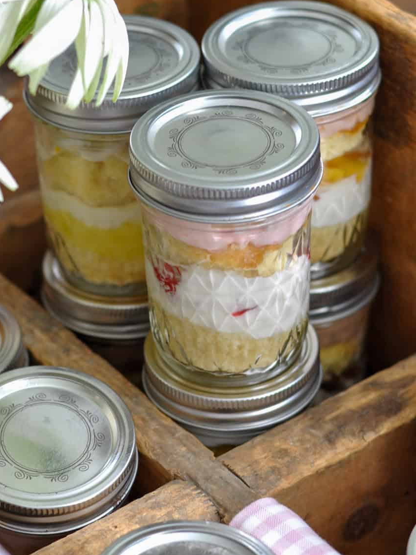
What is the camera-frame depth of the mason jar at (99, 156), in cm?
95.1
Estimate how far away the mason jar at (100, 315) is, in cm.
99.1
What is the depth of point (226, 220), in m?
0.892
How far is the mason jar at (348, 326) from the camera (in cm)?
99.9
